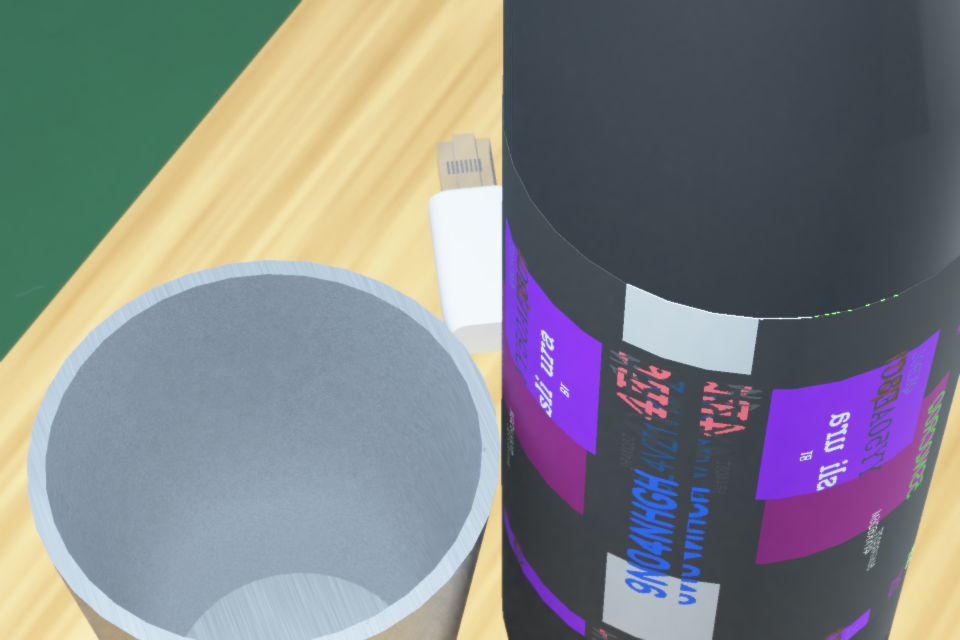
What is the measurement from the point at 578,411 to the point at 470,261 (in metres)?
0.141

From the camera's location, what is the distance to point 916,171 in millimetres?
339

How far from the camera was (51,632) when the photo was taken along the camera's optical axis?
1.645ft

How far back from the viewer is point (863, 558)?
430mm

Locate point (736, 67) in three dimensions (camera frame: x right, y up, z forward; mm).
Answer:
(32, 32, 325)

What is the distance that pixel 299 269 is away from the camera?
0.442 meters

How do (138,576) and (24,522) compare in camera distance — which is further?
(24,522)

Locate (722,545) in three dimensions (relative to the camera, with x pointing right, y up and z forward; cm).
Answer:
(3.9, -3.6, 41.3)

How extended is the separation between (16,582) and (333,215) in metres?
0.107

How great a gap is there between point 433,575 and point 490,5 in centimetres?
21.6

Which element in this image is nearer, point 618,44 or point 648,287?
point 618,44

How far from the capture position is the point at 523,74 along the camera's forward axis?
0.354 meters

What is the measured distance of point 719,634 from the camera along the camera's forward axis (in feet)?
1.435

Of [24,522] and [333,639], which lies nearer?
[333,639]

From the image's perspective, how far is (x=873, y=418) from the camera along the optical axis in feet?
1.278

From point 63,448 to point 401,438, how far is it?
63 millimetres

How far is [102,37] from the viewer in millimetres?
1218

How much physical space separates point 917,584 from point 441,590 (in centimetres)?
13.4

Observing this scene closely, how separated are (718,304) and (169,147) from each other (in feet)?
2.768

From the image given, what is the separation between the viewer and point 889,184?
33.9cm

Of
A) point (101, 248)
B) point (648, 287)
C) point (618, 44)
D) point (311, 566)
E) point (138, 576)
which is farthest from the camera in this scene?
point (101, 248)

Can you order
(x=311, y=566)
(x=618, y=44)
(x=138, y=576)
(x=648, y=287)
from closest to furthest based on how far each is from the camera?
(x=618, y=44)
(x=648, y=287)
(x=138, y=576)
(x=311, y=566)

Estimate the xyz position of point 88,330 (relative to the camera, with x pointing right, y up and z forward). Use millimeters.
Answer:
(-82, -2, 542)
